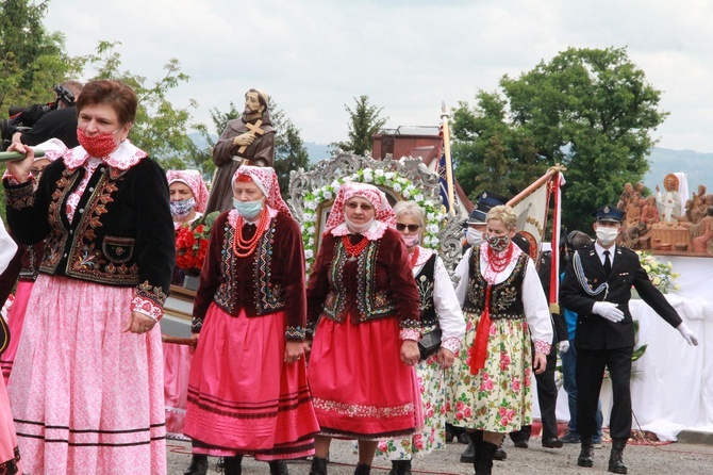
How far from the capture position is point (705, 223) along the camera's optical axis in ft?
55.8

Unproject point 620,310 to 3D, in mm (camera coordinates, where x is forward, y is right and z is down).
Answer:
(11070, 2167, 597)

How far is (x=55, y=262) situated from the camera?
596 cm

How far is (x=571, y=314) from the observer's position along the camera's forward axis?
13.5 m

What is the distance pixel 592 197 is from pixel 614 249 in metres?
47.1

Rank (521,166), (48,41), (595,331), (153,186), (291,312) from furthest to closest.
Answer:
(521,166) > (48,41) > (595,331) > (291,312) > (153,186)

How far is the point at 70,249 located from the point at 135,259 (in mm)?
291

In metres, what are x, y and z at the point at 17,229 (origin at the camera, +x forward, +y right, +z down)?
(6.00, -1.51, -0.04)

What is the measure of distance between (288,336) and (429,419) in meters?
2.24

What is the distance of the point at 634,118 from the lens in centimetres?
5978

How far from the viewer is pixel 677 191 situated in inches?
777

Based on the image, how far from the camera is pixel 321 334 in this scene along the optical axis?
872 cm

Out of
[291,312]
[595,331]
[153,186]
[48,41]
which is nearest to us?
[153,186]

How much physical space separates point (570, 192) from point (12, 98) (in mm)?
32922

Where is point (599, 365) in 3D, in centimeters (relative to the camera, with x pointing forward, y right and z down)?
(1122, 202, 106)

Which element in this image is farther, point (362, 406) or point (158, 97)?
point (158, 97)

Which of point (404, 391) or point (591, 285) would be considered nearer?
point (404, 391)

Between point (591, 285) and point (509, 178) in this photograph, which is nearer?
point (591, 285)

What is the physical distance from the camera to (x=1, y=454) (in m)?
5.24

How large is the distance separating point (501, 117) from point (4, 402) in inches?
2354

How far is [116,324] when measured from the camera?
5.97m

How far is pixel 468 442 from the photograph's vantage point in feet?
40.1

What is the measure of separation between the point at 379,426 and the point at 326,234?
128cm
